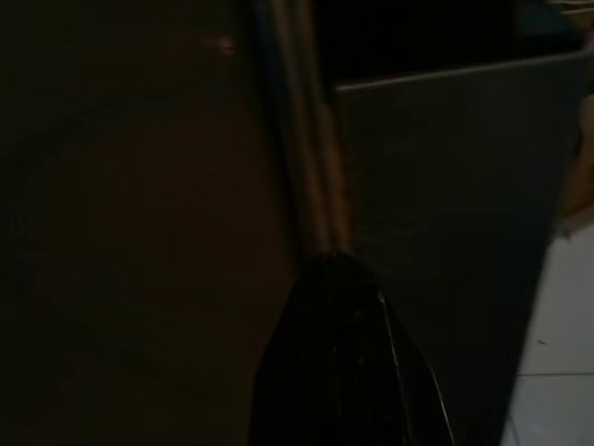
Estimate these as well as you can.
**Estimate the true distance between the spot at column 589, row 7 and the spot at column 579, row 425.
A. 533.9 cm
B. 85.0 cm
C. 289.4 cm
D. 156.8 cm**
B

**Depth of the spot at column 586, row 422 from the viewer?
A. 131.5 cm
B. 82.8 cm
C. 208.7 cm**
B

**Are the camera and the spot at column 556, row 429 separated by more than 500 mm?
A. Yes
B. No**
A

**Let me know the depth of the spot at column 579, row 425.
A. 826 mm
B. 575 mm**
A

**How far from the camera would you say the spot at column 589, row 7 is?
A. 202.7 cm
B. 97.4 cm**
B

